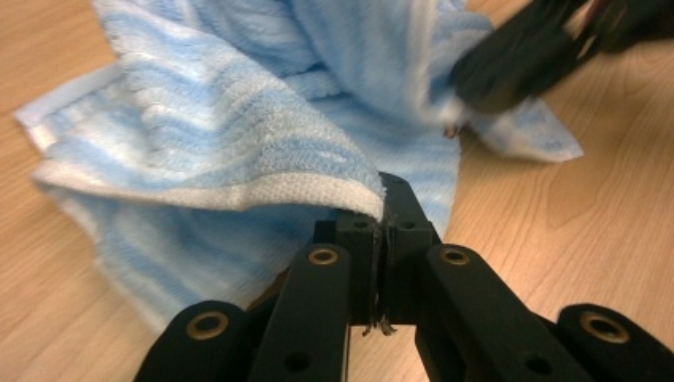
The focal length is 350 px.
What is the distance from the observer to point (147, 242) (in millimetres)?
123

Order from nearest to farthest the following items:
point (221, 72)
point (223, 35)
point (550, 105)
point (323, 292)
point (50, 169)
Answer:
point (323, 292)
point (50, 169)
point (221, 72)
point (223, 35)
point (550, 105)

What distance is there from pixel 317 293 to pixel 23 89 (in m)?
0.193

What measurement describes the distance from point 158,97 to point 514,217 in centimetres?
16.7

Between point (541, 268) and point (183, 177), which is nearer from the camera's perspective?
point (183, 177)

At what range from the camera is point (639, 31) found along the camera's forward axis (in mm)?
108

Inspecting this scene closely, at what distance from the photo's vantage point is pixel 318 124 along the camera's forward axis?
4.03 inches

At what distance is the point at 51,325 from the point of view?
12.1 cm

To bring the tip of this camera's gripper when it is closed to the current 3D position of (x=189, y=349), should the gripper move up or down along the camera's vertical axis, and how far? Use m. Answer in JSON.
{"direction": "down", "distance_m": 0.017}

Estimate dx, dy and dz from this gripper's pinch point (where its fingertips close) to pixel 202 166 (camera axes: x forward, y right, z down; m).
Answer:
(0.009, -0.057, -0.016)

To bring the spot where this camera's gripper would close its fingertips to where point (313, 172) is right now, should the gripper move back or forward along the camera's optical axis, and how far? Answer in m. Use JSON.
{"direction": "back", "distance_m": 0.021}

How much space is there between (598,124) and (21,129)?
0.998 feet

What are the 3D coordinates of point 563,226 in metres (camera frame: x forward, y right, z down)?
(0.168, 0.111, 0.017)

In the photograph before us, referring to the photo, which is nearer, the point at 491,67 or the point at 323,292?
the point at 323,292

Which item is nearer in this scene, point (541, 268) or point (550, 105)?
point (541, 268)

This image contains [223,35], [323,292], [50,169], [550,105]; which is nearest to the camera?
[323,292]

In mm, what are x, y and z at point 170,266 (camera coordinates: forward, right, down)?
(120, -58, 26)

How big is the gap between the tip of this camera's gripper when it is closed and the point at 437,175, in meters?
0.066

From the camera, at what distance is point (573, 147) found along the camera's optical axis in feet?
0.629

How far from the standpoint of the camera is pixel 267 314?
0.222 ft

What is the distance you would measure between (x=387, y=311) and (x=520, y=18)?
106 millimetres

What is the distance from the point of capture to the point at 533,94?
4.87 inches

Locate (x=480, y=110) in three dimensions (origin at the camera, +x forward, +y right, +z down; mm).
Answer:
(128, 53, -30)

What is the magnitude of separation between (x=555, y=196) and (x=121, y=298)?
20.0 cm

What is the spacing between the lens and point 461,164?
178 mm

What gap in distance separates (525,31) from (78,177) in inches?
6.16

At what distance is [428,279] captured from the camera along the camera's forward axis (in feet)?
0.232
